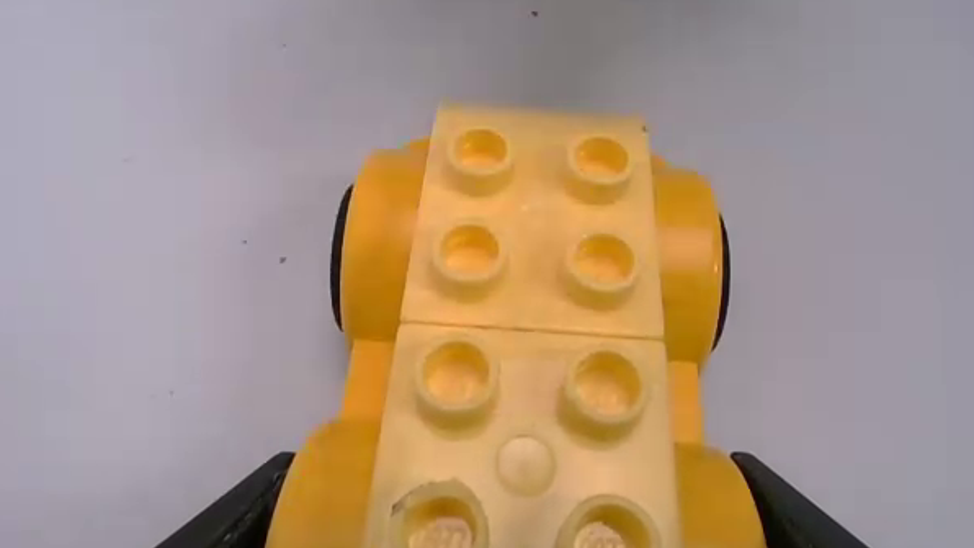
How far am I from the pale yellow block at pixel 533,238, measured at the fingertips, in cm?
From the end effector fingertips to the pale yellow block at pixel 533,238 it is 4.0 cm.
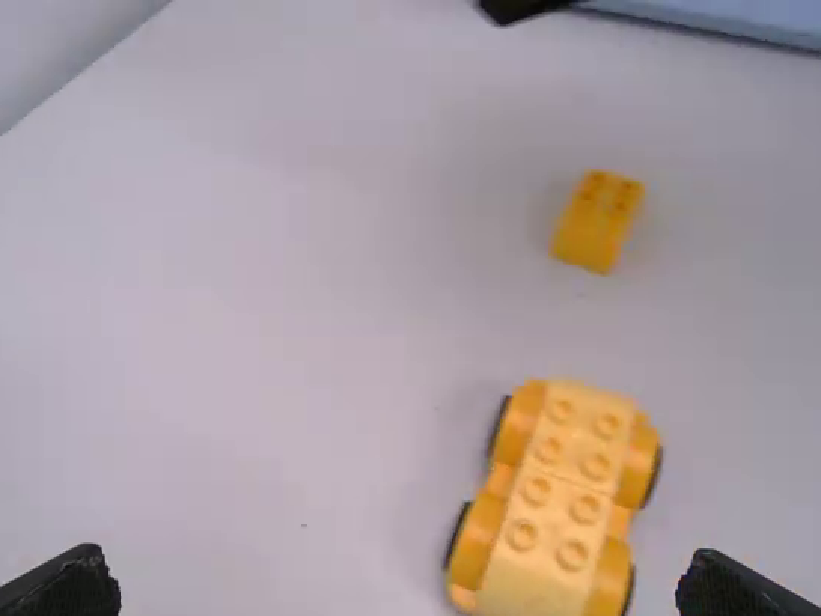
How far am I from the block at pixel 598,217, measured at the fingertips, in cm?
From the end effector fingertips to the block at pixel 598,217 it is 24.0 cm.
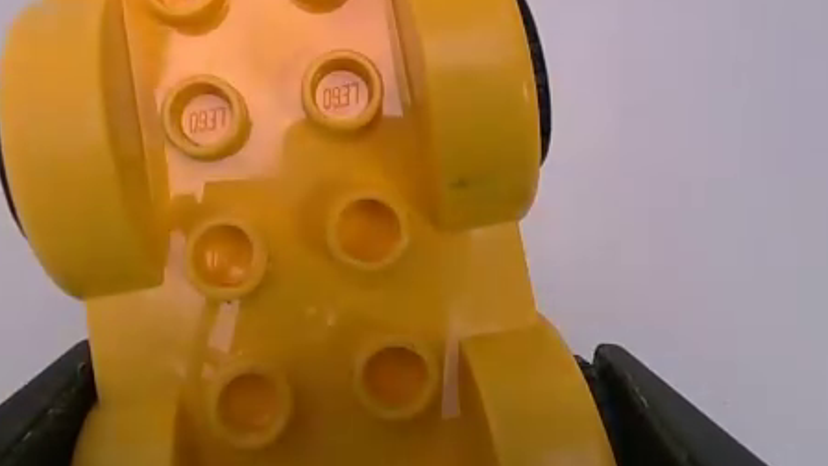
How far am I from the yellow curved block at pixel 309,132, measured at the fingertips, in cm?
From the end effector fingertips to the yellow curved block at pixel 309,132 it is 3.7 cm.
